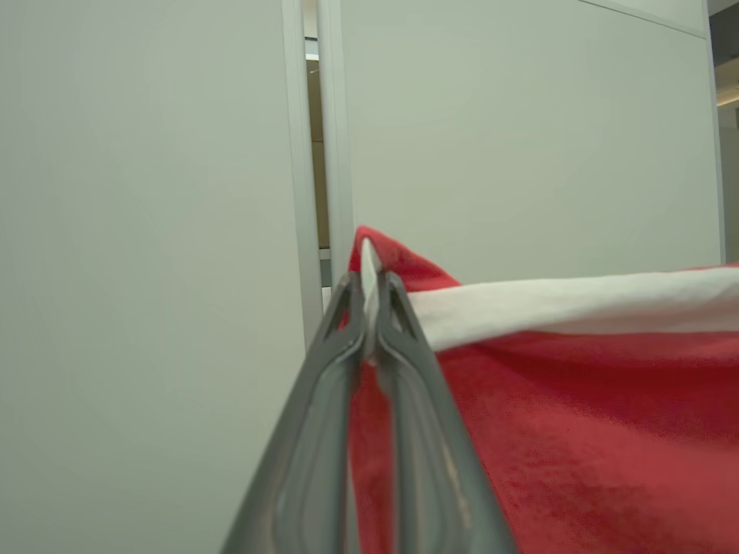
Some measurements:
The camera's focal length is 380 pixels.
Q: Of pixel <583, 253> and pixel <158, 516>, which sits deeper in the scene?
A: Pixel <583, 253>
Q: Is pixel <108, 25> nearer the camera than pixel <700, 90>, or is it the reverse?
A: Pixel <108, 25>
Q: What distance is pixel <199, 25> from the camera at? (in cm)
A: About 51.7 centimetres
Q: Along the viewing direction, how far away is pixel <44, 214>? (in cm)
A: About 44.5 centimetres
